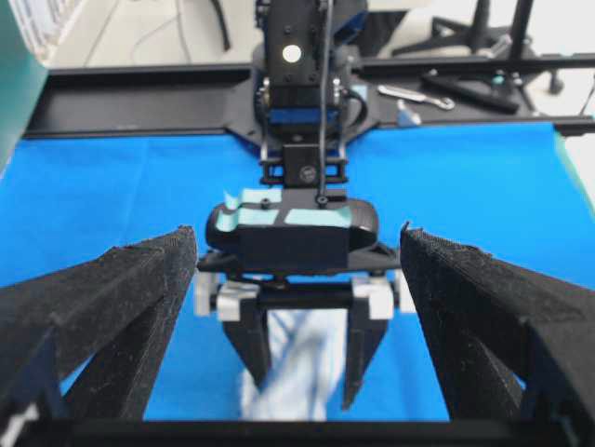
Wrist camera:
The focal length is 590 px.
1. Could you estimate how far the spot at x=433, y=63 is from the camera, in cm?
87.5 centimeters.
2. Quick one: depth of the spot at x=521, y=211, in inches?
25.1 inches.
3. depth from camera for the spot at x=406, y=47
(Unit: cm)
234.2 centimeters.
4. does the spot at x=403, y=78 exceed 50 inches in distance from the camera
No.
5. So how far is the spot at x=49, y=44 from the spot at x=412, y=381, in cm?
209.9 centimeters.
